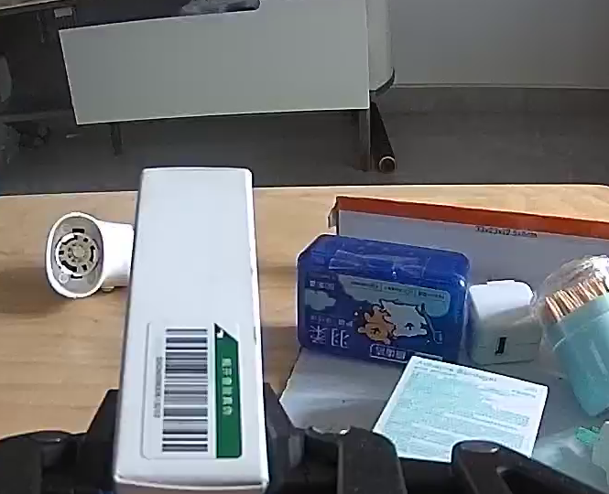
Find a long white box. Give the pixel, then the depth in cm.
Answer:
(193, 340), 10.4 cm

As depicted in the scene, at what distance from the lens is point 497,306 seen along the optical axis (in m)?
0.353

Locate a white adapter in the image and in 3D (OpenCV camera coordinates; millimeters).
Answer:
(505,322), at (106, 39, 346)

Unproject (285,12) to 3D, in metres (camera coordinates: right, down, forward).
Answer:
(-0.026, -0.427, 1.198)

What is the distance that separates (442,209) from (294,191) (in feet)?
0.549

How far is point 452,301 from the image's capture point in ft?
1.083

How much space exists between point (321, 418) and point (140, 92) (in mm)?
1082

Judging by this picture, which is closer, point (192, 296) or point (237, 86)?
point (192, 296)

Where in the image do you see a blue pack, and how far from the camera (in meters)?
[381,299], 0.343 meters

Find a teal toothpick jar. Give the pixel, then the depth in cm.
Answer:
[596,336], 30.1 cm

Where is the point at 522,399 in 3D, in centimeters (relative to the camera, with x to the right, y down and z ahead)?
(9.9, 6.7, 29.0)

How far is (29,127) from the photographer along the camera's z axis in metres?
1.682

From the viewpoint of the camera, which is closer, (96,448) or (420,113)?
(96,448)

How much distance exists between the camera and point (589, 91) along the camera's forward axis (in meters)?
1.690

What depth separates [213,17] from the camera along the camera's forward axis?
120.1cm

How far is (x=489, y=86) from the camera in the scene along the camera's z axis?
1.715 m

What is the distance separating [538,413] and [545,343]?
2.13 inches

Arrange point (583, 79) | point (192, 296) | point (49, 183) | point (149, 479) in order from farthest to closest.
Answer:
point (583, 79) → point (49, 183) → point (192, 296) → point (149, 479)

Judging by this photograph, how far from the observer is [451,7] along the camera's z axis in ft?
5.293

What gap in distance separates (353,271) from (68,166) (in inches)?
54.74

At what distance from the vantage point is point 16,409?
1.114ft
